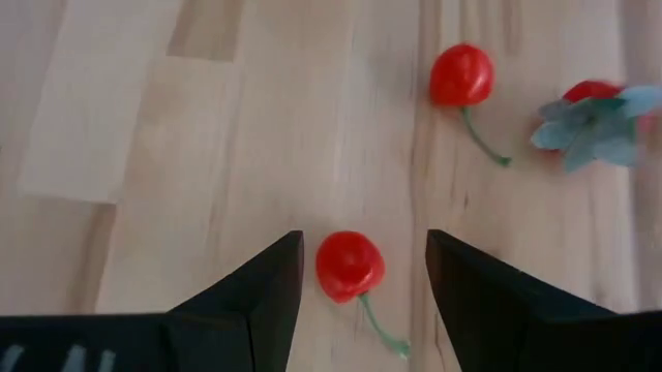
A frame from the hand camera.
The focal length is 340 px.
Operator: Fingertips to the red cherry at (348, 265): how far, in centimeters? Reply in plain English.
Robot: About 1.2 centimeters straight-line.
